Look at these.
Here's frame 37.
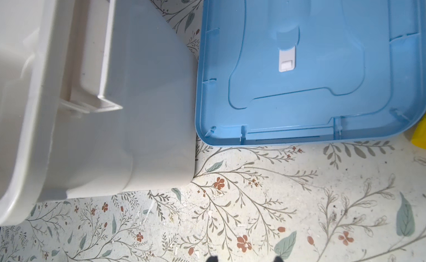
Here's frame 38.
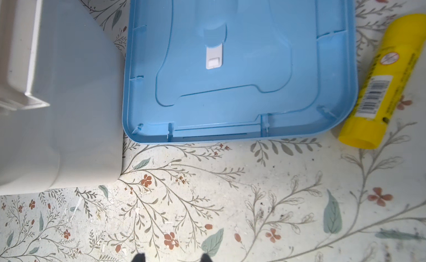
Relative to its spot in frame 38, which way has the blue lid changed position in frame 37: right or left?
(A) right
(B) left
(A) right
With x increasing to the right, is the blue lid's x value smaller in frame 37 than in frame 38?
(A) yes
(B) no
(B) no
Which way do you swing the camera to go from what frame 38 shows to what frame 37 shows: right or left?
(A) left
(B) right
(A) left
